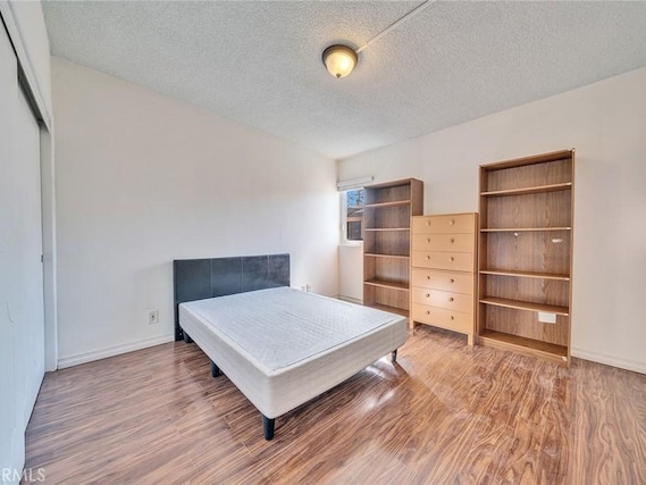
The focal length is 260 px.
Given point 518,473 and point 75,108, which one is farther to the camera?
point 75,108

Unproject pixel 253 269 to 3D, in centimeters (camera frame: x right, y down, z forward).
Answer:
(-86, 34, 333)

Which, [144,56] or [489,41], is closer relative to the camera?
[489,41]

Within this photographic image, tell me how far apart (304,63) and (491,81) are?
1621 mm

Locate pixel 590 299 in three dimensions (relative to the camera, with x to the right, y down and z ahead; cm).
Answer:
(238, 50, 220)

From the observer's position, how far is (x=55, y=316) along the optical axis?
2.14 meters

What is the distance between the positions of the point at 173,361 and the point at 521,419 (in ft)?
8.62

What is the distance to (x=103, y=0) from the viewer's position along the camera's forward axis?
1.64 meters

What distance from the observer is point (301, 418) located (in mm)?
1592

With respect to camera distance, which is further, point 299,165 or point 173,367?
point 299,165

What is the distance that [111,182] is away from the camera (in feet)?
7.94

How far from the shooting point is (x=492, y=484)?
113 cm

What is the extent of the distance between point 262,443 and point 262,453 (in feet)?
0.22

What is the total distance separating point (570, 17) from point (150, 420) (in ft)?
11.7

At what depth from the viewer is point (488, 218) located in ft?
8.96

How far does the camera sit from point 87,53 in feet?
6.96

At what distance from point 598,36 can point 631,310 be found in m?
2.09

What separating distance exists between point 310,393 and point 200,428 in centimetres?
66

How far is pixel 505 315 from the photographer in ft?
8.77

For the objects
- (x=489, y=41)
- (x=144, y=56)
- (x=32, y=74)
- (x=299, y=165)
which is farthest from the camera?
(x=299, y=165)

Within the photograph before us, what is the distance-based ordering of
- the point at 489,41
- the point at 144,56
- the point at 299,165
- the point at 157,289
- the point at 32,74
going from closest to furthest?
the point at 32,74 → the point at 489,41 → the point at 144,56 → the point at 157,289 → the point at 299,165

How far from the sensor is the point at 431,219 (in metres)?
2.91

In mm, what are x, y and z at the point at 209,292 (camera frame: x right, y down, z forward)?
(-1250, 552, 2952)
